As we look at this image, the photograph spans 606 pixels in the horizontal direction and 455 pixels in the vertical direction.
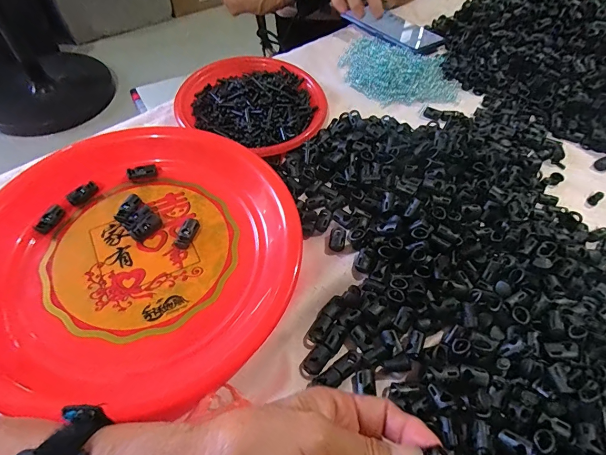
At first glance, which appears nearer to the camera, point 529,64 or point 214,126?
point 214,126

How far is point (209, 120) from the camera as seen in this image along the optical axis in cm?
38.6

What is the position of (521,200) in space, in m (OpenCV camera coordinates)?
(0.211, -0.026, 0.340)

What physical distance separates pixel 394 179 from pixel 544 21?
34.1 cm

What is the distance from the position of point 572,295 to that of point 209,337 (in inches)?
11.66

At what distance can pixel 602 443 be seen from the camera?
21.6cm

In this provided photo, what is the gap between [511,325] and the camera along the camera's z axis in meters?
0.267

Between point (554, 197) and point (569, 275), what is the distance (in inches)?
3.82

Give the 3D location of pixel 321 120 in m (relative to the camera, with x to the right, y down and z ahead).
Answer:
(0.021, -0.118, 0.386)

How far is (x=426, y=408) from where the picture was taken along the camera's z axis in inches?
9.53

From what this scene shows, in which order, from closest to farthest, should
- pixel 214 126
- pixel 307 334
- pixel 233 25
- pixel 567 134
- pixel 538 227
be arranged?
1. pixel 307 334
2. pixel 538 227
3. pixel 214 126
4. pixel 567 134
5. pixel 233 25

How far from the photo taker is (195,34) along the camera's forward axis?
1.541 metres

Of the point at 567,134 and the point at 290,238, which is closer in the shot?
the point at 290,238

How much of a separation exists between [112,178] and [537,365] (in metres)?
0.386

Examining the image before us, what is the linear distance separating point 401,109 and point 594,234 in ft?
0.786

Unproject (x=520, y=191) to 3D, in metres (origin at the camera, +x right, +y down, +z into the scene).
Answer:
(0.215, -0.036, 0.347)

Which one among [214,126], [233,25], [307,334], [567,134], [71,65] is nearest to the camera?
[307,334]

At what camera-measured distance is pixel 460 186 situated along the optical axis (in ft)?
1.105

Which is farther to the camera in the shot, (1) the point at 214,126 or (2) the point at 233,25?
(2) the point at 233,25

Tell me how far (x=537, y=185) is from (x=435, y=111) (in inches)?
5.52

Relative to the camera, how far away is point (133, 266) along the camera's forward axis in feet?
0.955

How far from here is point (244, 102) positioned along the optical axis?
0.388 m

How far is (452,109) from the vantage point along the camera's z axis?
1.431 feet
